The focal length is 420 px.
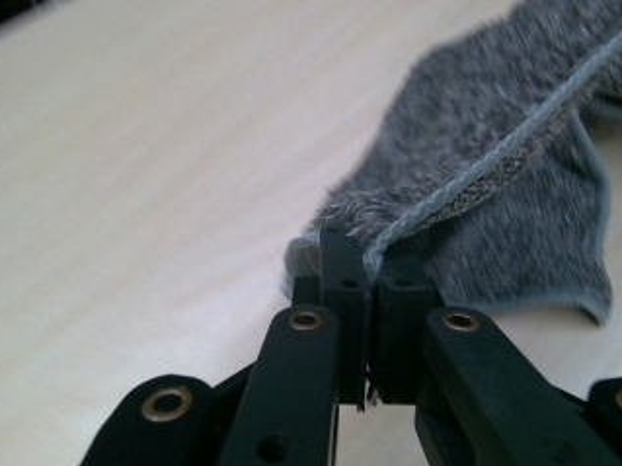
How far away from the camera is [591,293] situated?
171 millimetres

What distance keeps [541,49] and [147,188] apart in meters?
0.21

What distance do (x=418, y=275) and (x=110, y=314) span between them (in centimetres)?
18.0

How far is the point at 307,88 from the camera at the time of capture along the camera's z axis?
27.8 centimetres

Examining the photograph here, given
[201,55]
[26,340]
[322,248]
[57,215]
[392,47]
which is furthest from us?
[201,55]

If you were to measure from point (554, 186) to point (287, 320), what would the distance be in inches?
6.49

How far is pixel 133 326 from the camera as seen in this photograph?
0.680 feet

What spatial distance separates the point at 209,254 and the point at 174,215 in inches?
1.42

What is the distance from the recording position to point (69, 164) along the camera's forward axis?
0.28m

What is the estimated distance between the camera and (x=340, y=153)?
24.3cm

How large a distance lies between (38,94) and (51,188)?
106mm

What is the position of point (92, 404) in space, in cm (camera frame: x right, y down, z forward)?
(-9.8, 7.7, 19.1)

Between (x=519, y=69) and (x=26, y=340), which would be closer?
(x=519, y=69)

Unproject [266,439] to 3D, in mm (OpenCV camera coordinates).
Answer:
(-5, 25, 50)

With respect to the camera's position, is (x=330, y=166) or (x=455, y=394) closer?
(x=455, y=394)

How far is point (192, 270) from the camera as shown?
218mm

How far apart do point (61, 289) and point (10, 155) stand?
128 millimetres

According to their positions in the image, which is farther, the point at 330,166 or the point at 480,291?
the point at 330,166

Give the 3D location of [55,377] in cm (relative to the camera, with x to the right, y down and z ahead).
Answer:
(-12.0, 6.8, 20.0)

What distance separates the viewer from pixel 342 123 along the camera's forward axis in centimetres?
25.6

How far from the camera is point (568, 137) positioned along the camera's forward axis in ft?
0.62

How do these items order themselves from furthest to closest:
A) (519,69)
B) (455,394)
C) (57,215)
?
(57,215) → (519,69) → (455,394)

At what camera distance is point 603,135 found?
0.723 ft
